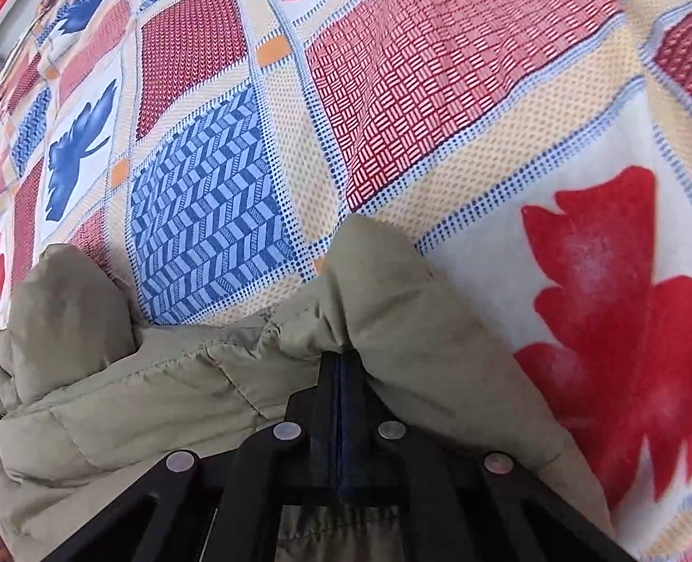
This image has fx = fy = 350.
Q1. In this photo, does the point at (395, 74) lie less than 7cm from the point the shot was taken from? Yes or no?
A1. No.

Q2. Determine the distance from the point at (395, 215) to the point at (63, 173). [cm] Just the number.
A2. 30.8

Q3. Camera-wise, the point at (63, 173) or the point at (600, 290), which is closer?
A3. point at (600, 290)

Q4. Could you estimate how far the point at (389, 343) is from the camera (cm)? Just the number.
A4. 8.9

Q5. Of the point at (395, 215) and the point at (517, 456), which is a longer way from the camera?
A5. point at (395, 215)

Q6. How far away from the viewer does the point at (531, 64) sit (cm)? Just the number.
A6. 8.4

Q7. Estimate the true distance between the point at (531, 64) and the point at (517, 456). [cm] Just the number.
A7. 11.6

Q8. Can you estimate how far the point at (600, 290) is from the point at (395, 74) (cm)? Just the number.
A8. 10.0

